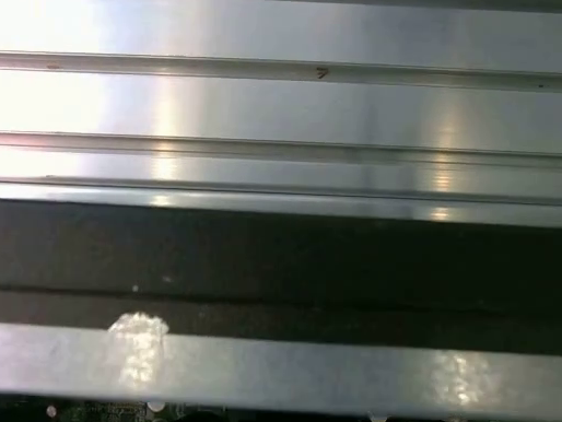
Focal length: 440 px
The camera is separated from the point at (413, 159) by 222 millimetres.
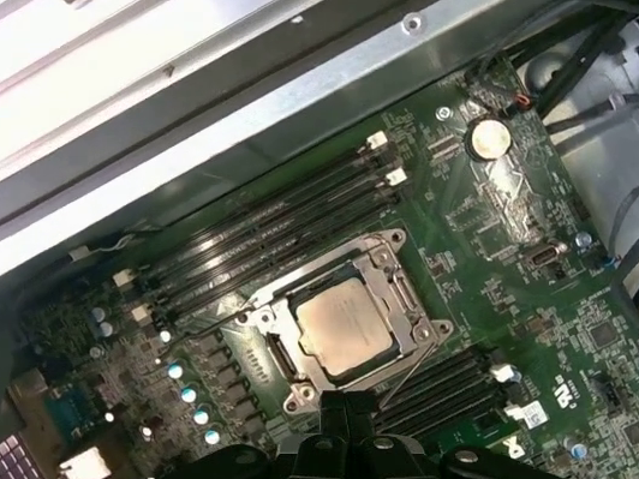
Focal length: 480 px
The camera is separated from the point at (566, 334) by 261 millimetres.
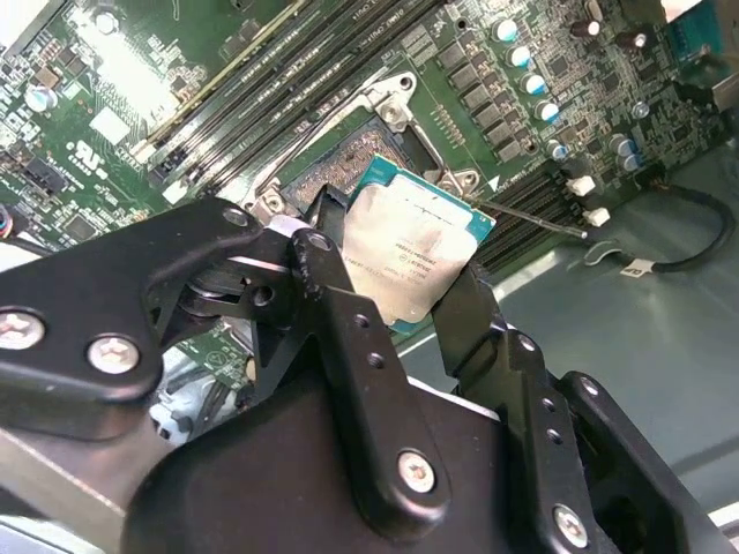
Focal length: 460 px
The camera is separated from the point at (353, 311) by 90 millimetres.
